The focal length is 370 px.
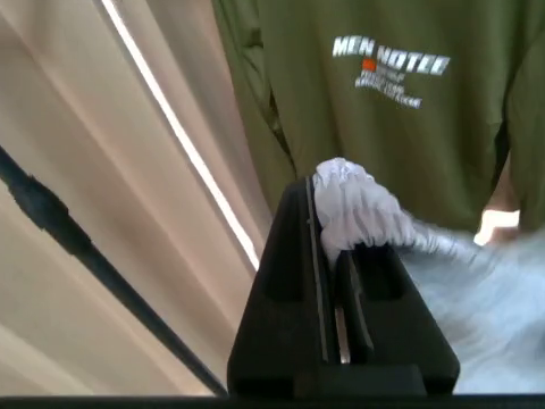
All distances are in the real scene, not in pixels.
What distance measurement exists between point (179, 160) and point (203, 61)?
6.14 inches

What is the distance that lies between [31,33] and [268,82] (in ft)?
1.023

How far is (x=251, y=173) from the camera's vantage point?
2.235 ft

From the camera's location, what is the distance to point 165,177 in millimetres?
629

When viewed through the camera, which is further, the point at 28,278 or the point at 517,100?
the point at 28,278

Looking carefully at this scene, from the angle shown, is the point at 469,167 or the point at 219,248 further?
the point at 219,248

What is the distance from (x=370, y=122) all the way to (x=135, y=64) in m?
0.330

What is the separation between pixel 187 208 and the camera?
67.2 centimetres

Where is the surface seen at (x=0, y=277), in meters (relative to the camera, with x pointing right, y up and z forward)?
(-0.422, -0.114, 0.596)

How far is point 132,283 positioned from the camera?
0.693m

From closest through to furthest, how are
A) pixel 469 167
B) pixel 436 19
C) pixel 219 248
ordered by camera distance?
pixel 436 19 → pixel 469 167 → pixel 219 248

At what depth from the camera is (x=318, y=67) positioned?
498 millimetres

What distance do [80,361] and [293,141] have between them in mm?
588

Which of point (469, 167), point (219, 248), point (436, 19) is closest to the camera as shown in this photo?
point (436, 19)

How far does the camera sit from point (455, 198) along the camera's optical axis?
0.546m

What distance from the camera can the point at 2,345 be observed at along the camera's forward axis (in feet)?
2.104

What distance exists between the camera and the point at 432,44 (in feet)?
1.358

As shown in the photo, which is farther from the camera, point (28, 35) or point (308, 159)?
point (308, 159)

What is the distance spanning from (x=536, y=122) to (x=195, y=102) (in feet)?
1.441

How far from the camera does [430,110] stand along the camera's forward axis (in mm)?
467

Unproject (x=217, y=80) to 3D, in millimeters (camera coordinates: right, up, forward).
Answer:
(-85, 195, 585)

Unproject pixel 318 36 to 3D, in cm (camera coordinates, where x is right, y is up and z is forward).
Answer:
(5.9, 21.3, 46.6)

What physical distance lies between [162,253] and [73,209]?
7.85 inches
